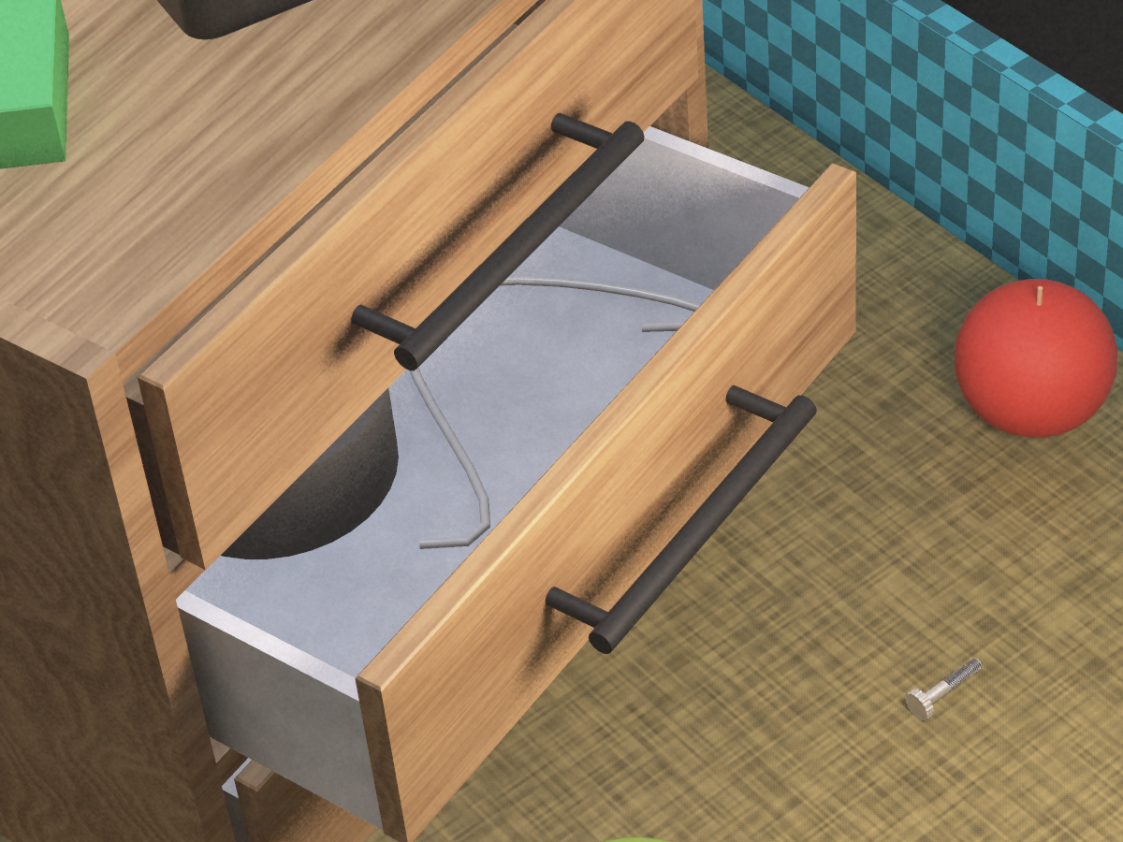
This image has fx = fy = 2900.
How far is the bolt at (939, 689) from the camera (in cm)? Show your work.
Actual size ≈ 4.0 cm
Edges: (910, 711), (978, 660)
Size in pixels = sqrt((978 - 910)^2 + (711 - 660)^2) = 85 px
Distance = focal length * actual size / size in pixels = 2900 * 4.0 / 85 = 136.5 cm
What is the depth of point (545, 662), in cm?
114.9
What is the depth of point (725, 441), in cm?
121.6
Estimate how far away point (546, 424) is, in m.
1.262
